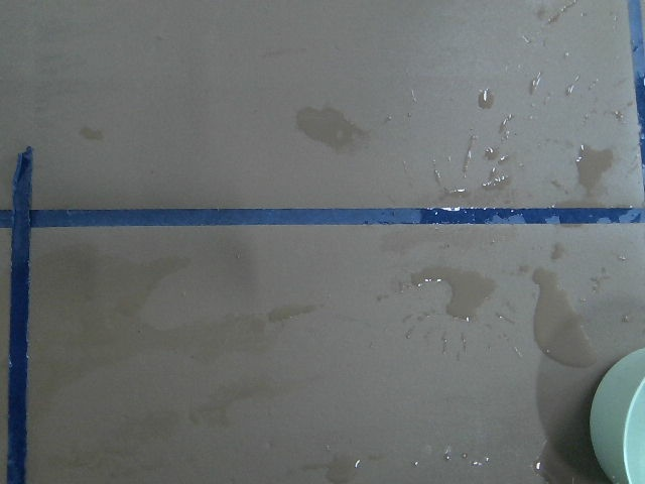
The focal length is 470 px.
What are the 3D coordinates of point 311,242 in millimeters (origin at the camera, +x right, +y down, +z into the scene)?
(-7, -1, 286)

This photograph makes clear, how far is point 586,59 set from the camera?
1.039 feet

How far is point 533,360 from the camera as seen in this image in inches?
11.71

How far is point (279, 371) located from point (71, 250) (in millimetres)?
139

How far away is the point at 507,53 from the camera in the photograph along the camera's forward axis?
31.0 cm

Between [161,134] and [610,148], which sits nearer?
[161,134]

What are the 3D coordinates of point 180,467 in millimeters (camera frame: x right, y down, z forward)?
(-81, 127, 268)

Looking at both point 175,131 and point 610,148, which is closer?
point 175,131

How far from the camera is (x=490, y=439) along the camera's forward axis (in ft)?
0.953

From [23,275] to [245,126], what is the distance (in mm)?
153

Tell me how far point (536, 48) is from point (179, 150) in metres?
0.243

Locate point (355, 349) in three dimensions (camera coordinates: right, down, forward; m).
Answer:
(0.020, 0.063, 0.284)

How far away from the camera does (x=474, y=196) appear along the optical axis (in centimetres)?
30.0

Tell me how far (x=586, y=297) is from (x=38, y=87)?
36.2 centimetres

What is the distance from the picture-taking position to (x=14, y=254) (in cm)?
26.5

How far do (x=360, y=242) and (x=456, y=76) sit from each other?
0.415 feet

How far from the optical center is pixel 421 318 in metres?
0.291

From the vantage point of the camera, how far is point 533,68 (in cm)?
31.2

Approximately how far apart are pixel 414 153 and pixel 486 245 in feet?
0.243

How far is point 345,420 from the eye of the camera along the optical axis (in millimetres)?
281
